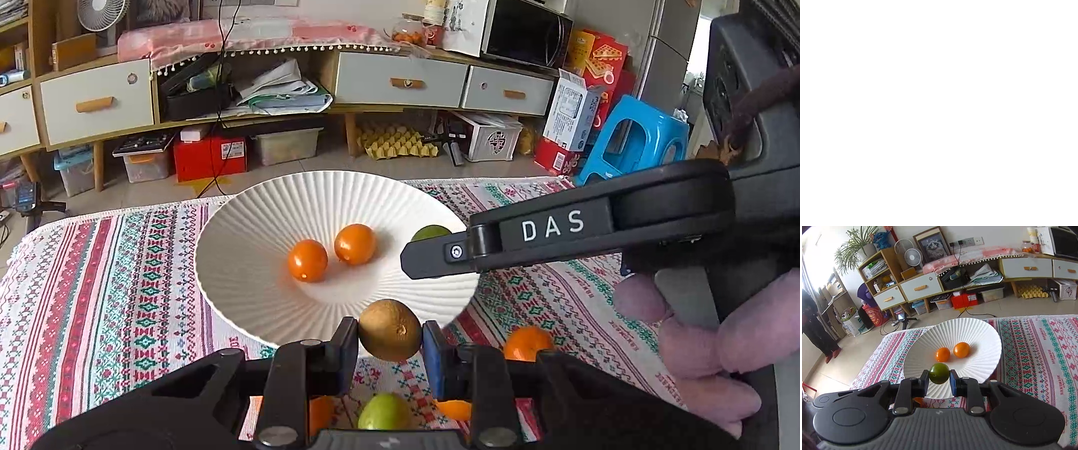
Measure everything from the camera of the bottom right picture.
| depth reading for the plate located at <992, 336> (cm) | 24 |
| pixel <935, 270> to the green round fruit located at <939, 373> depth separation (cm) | 80 |
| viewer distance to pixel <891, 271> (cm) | 99 |
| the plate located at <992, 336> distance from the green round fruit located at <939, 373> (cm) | 16 |
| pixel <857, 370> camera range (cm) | 104 |
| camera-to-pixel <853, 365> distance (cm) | 114 |
